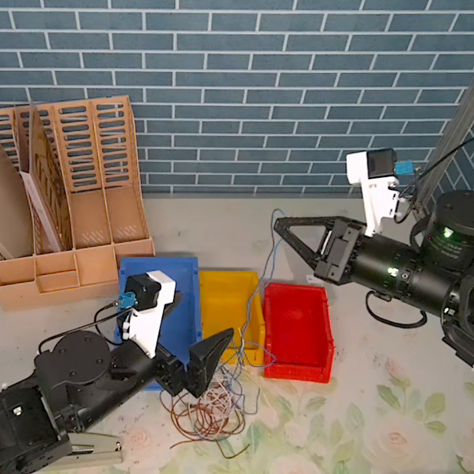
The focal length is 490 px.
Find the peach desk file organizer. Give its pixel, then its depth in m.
(68, 171), 1.161 m
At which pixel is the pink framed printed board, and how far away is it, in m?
(40, 184), 0.904 m
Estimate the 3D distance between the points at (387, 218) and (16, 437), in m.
0.441
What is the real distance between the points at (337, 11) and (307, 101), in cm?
19.6
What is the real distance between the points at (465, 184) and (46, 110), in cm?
94.0
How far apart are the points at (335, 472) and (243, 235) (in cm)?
53.6
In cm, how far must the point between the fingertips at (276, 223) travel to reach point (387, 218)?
12.0
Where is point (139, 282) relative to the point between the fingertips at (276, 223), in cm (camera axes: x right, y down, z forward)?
-15.8, 6.5, -5.9
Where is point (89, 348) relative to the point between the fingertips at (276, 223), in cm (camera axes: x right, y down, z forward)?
-20.4, 12.6, -9.6
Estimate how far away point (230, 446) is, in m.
0.850
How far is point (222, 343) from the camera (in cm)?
59.0
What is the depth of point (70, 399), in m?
0.486
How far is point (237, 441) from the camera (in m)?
0.858
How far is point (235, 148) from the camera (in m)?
1.163
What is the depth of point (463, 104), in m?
1.062
